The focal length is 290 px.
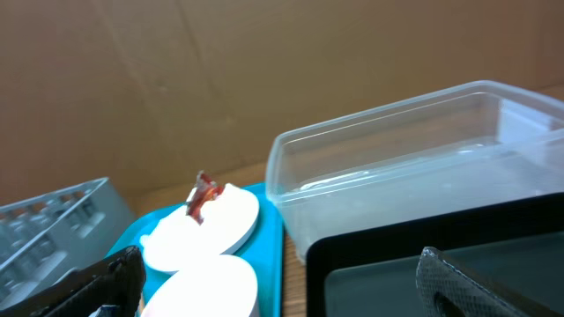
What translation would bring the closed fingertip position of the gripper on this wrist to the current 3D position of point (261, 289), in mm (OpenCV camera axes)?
(-21, 117, 232)

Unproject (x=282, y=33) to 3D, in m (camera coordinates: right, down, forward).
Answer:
(0.005, -0.232, 0.533)

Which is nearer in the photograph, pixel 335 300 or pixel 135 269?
pixel 135 269

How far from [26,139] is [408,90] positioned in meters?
0.840

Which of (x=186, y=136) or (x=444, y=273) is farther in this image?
(x=186, y=136)

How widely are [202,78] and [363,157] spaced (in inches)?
13.69

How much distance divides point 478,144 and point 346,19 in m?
0.308

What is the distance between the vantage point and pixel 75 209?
1.532 feet

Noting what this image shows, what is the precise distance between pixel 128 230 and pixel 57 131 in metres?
0.308

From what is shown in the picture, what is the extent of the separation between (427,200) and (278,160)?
19.8cm

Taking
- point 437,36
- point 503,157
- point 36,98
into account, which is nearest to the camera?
point 503,157

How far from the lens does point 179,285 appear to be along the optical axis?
1.094ft

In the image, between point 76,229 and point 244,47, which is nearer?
point 76,229

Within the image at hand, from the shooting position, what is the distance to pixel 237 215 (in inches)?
18.04

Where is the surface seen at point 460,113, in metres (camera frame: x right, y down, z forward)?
(0.275, -0.067, 0.431)

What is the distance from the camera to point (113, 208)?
1.761 feet

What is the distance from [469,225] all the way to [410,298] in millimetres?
95

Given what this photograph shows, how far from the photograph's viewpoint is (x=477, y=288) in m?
0.067

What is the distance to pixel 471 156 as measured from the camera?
0.273 m

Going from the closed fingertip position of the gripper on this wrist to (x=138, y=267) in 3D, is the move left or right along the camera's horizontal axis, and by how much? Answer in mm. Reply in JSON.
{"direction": "left", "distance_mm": 46}

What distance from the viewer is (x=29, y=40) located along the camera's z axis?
21.81 inches

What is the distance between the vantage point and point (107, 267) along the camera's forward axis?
0.077 m

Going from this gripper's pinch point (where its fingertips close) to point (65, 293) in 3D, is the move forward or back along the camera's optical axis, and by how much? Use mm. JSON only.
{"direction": "back", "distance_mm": 32}

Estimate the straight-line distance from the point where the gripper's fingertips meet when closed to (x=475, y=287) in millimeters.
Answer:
54

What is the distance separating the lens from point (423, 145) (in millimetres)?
453

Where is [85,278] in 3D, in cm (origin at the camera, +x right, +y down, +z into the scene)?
(-4.8, 3.0, 7.0)

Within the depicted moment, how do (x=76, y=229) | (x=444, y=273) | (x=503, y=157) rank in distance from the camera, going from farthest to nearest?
(x=76, y=229) > (x=503, y=157) > (x=444, y=273)
